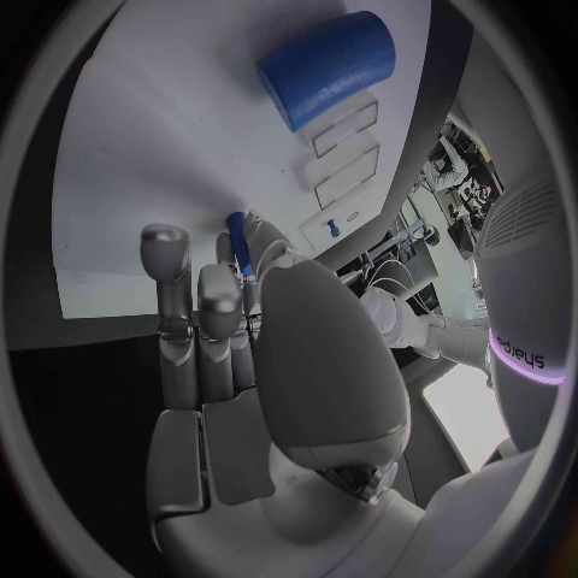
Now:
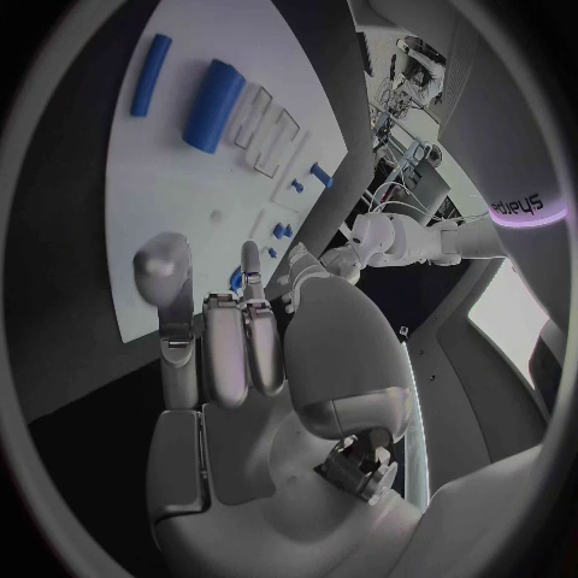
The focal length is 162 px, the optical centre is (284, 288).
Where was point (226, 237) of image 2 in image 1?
hidden
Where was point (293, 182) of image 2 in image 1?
[330, 221]
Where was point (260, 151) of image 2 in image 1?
[330, 172]
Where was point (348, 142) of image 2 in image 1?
[385, 205]
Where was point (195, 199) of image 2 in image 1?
[222, 181]
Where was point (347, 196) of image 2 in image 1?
[354, 250]
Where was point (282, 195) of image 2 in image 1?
[313, 228]
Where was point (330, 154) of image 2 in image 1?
[368, 210]
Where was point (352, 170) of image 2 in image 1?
[371, 230]
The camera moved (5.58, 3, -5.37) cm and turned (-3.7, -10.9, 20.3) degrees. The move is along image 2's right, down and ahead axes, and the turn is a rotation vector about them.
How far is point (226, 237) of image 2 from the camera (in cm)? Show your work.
In image 1: hidden, so can't triangulate
Depth: about 23.1 cm
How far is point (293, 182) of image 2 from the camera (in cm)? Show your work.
In image 1: (330, 221)
Lens distortion: too large to triangulate
Depth: about 25.3 cm
